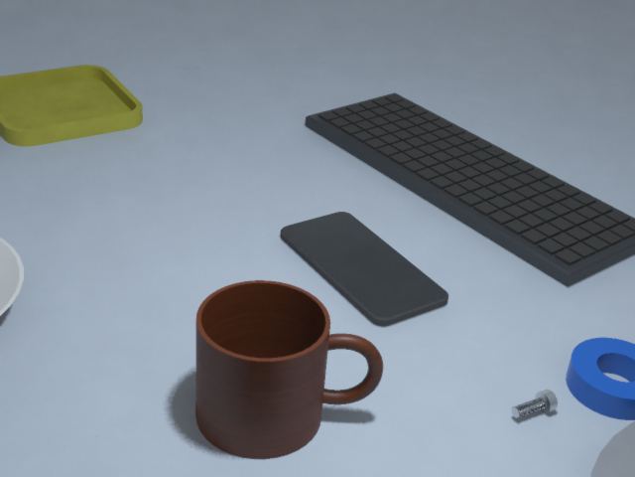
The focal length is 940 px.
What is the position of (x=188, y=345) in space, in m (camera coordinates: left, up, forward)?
(0.094, -0.078, 0.683)

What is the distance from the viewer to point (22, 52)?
1135mm

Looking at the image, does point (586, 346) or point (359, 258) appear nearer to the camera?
point (586, 346)

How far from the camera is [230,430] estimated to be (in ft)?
1.92

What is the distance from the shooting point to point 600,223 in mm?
846

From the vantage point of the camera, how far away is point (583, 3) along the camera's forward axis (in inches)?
57.83

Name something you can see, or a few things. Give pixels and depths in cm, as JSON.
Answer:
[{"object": "bolt", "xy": [541, 402], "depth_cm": 64.2}, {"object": "tray", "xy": [64, 105], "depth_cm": 100.8}, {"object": "keyboard", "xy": [483, 186], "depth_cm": 89.2}]

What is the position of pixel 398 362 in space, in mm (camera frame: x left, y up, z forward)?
(-59, -90, 684)

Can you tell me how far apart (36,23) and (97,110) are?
0.960 ft

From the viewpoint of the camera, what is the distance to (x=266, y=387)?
1.841ft

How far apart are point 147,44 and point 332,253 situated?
1.732 ft

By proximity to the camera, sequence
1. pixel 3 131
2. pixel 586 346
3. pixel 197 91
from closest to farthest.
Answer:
pixel 586 346 → pixel 3 131 → pixel 197 91

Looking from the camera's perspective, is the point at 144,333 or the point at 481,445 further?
the point at 144,333

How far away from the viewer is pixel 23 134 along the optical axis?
921 millimetres

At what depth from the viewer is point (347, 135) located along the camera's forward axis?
3.181 feet

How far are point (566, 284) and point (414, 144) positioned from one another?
0.24 meters

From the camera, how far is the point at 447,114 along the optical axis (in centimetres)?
106.8

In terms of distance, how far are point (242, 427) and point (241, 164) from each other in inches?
15.70
